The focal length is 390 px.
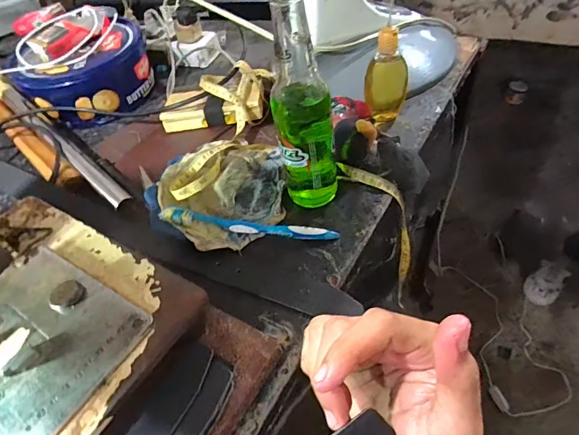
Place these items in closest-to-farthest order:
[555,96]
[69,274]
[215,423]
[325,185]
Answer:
1. [215,423]
2. [69,274]
3. [325,185]
4. [555,96]

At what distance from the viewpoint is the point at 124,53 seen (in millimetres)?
549

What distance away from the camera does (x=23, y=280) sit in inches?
13.71

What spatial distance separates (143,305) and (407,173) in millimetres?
289

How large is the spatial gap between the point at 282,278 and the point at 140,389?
0.495ft

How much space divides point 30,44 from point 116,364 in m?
0.500

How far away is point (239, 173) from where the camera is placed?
0.422 m

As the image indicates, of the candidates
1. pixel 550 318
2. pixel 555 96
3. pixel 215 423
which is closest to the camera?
pixel 215 423

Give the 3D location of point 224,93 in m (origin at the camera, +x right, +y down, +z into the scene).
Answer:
(-0.081, -0.154, 0.484)

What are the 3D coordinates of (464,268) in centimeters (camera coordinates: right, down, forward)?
(54.2, 15.9, 121.0)

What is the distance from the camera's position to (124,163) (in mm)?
500

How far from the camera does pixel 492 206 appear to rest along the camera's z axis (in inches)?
47.19

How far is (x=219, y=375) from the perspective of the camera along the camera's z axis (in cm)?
28.9

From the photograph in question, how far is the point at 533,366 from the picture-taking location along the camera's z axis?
3.231 ft

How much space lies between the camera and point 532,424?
2.892 feet

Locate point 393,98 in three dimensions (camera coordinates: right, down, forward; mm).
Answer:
(124, -143, 468)

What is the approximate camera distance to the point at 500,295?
44.19 inches

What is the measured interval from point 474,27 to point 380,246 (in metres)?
0.394

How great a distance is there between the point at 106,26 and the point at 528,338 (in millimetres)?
1164

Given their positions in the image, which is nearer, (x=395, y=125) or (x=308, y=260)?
(x=308, y=260)

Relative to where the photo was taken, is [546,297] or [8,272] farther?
[546,297]

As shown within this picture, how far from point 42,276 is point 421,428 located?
1.086ft
